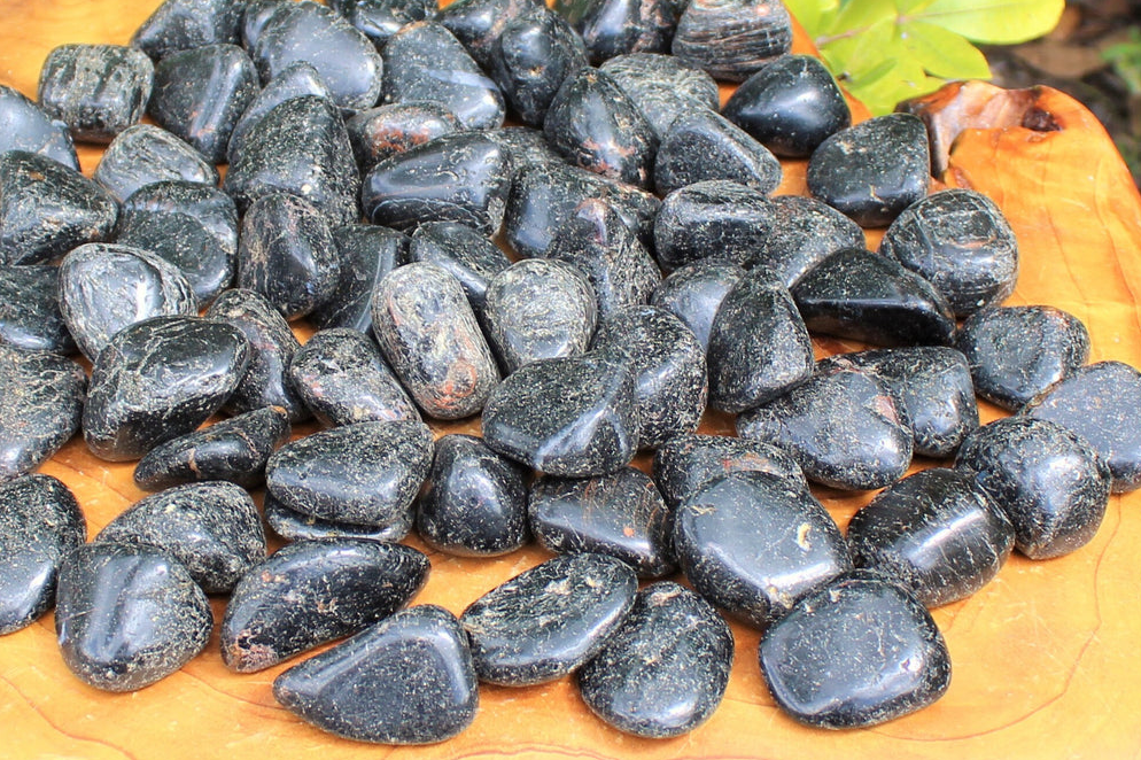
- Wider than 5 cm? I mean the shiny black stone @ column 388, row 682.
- No
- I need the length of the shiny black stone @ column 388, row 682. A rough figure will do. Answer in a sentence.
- Physically, the shiny black stone @ column 388, row 682 is about 4 cm in length.
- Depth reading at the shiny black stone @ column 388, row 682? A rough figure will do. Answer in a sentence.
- The distance from the camera to the shiny black stone @ column 388, row 682 comes out to 36 cm.
